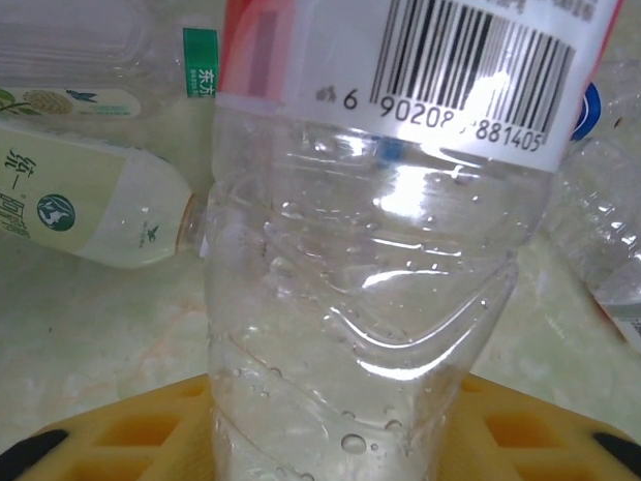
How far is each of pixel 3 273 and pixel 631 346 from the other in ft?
1.397

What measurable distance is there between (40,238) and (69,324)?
0.060m

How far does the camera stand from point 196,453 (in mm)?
68

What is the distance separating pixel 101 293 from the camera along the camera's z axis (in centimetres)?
23.2

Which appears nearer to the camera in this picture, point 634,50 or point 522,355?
point 522,355

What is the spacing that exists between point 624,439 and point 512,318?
253mm

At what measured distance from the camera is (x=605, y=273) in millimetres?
294

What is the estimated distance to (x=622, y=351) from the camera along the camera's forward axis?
314 millimetres

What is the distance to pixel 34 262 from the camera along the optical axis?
0.745ft

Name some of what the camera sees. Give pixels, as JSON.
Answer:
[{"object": "clear red-labelled bottle", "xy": [372, 249]}]

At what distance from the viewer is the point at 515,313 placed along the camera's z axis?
0.297 meters

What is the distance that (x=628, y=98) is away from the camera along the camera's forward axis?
28.8 cm

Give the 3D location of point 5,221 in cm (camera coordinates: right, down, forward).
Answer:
(-14.7, -0.9, 18.8)

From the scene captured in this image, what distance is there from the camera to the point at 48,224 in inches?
7.27

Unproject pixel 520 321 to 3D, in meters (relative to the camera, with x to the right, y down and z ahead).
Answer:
(0.147, 0.059, 0.297)

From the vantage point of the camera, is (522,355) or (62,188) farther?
(522,355)

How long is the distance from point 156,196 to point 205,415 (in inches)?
5.73

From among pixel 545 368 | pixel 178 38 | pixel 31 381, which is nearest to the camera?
pixel 31 381
